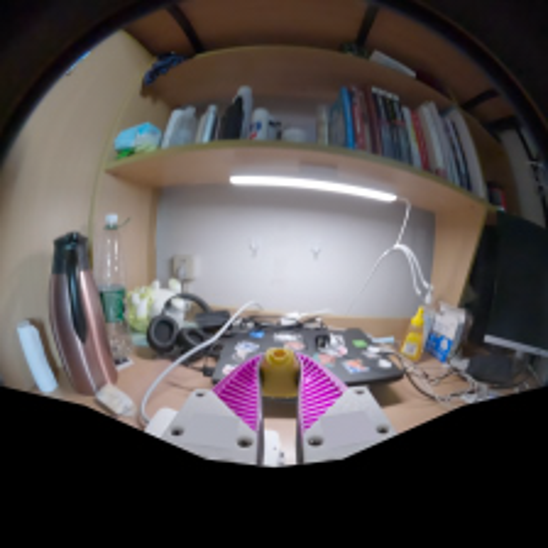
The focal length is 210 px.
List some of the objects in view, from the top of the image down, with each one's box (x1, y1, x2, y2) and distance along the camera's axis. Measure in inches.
book: [350, 86, 367, 149], 14.3 in
book: [362, 88, 382, 154], 14.2 in
book: [372, 88, 394, 159], 13.9 in
book: [391, 93, 413, 164], 14.4 in
book: [401, 105, 423, 169], 14.9 in
clear plastic bottle: [93, 213, 132, 365], 13.5 in
white plush toy: [125, 279, 188, 333], 18.8 in
black headphones: [147, 294, 230, 355], 17.6 in
yellow glue bottle: [401, 306, 423, 362], 17.9 in

